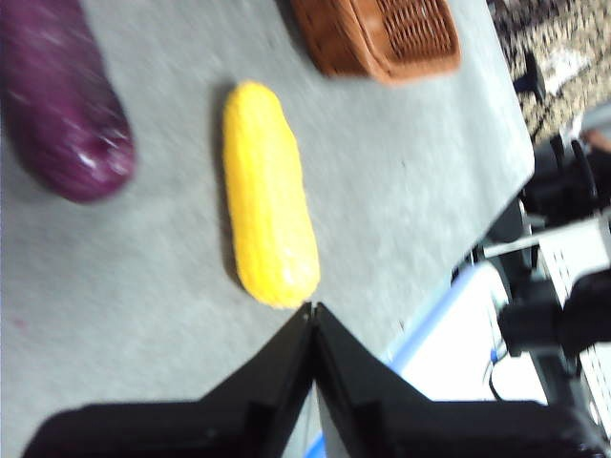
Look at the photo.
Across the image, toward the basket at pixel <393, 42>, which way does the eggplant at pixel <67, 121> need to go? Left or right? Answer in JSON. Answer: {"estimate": "right"}
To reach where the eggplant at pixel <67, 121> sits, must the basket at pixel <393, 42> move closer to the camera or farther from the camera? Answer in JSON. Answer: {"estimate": "closer"}
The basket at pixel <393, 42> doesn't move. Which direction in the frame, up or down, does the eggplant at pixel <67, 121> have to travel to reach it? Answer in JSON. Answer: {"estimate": "up"}
